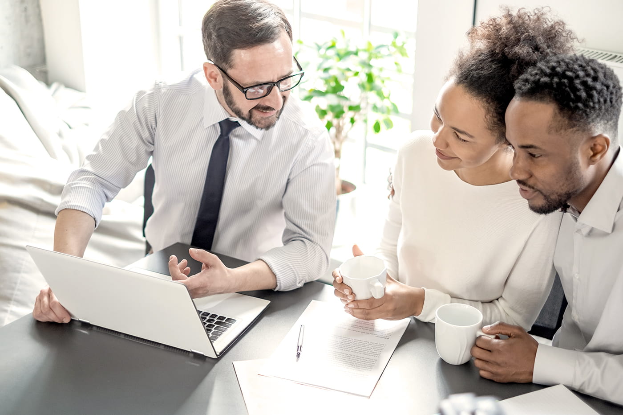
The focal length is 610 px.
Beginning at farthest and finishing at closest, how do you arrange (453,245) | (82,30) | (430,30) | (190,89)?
1. (82,30)
2. (430,30)
3. (190,89)
4. (453,245)

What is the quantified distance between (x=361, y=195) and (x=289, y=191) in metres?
1.09

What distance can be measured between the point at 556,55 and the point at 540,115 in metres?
0.14

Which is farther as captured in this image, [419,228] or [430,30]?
[430,30]

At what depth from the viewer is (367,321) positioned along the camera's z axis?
4.18 feet

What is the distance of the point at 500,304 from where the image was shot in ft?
4.51

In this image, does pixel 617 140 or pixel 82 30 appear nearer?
pixel 617 140

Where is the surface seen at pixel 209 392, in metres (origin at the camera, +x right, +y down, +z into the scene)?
(-0.18, 0.33, 1.07)

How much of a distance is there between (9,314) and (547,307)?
168cm

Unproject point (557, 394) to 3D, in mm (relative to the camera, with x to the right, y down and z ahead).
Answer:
(428, 325, 1056)

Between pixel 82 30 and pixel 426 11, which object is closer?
pixel 426 11

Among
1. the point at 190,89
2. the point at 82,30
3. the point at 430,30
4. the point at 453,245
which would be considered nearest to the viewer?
the point at 453,245

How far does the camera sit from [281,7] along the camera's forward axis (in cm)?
267

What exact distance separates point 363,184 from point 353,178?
6 cm

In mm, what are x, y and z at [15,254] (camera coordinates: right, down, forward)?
(-1023, 162, 2098)

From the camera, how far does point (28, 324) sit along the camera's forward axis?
126 cm

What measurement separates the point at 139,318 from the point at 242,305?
0.79 feet

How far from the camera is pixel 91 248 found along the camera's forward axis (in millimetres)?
2336

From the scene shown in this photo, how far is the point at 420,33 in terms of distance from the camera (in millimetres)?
2070

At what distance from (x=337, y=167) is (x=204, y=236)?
925 mm

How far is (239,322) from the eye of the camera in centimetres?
126

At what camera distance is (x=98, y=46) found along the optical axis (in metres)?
2.73

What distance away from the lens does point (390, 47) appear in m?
2.34
